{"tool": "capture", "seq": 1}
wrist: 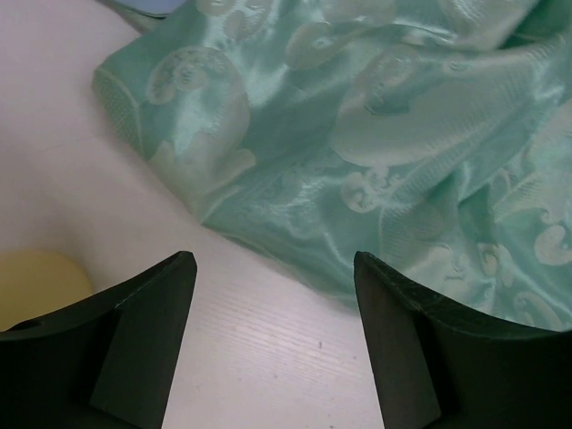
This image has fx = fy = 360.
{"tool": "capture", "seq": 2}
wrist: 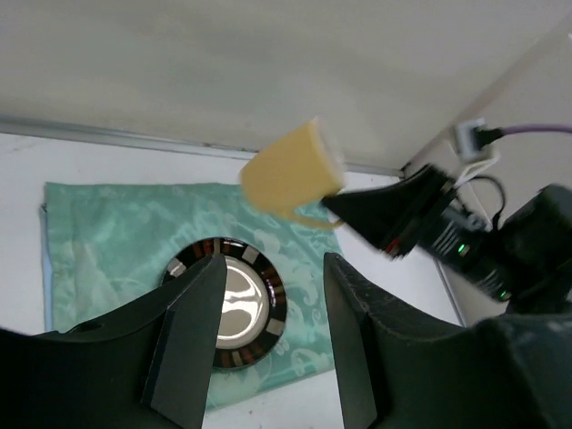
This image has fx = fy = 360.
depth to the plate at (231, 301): 60.7 centimetres
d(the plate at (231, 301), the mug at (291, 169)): 32.2 centimetres
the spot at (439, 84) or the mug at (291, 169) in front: the mug at (291, 169)
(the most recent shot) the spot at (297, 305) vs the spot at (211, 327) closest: the spot at (211, 327)
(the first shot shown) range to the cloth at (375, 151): 21.9 centimetres
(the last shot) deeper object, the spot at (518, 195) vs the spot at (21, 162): the spot at (518, 195)
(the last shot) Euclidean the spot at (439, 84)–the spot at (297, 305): 57.8 centimetres
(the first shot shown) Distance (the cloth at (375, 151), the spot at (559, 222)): 16.4 centimetres
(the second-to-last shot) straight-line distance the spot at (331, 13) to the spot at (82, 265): 22.1 centimetres
